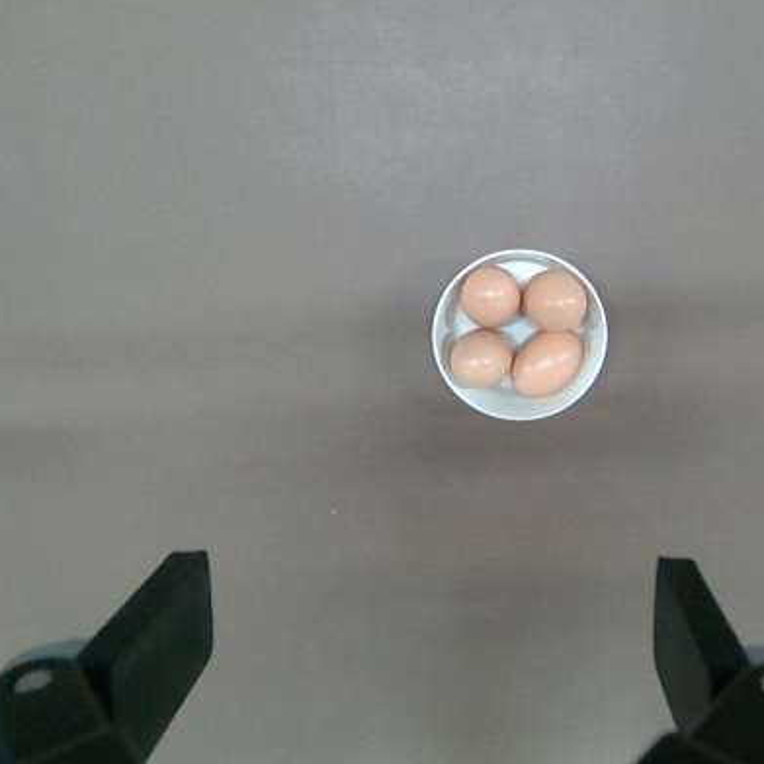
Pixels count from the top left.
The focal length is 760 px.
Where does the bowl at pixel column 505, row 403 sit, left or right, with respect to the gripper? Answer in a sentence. With the gripper as reference, the bowl at pixel column 505, row 403 sits to the right.
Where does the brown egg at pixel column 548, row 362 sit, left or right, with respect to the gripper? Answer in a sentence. With the gripper as reference, the brown egg at pixel column 548, row 362 sits to the right.
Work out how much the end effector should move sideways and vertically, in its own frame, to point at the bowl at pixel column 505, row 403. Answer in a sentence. The in-plane displacement from the gripper axis to the bowl at pixel column 505, row 403 amounts to 25 mm to the right and 57 mm down.
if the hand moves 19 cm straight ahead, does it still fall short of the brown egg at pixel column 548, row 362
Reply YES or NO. YES
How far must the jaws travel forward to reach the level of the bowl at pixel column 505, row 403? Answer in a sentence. To be level with the bowl at pixel column 505, row 403, the gripper must still advance 366 mm.
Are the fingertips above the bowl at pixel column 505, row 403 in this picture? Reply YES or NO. NO.
